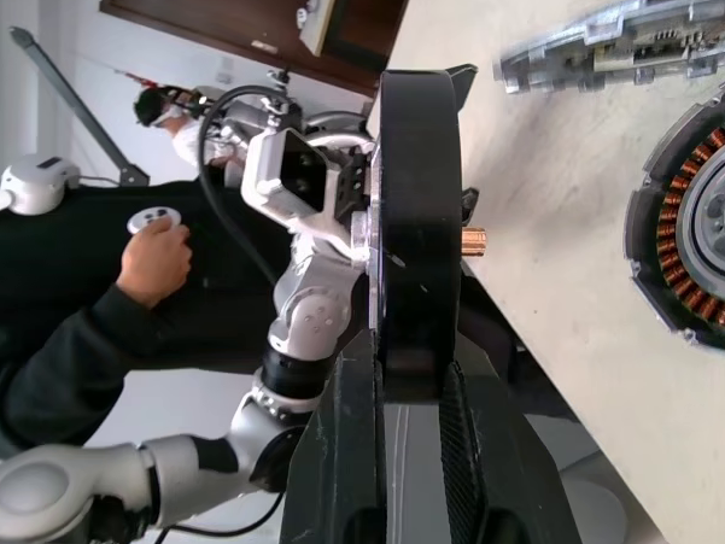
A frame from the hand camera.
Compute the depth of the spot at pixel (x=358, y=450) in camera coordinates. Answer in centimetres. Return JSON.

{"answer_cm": 6.5}

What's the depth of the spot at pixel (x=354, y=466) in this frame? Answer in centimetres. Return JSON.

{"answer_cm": 6.3}

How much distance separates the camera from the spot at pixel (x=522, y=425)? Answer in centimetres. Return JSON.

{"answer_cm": 7.1}

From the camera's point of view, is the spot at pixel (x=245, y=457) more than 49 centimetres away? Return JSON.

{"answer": false}

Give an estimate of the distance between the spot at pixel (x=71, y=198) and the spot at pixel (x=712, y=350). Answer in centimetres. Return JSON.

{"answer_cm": 77.2}

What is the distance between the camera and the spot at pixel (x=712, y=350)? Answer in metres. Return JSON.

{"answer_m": 0.145}

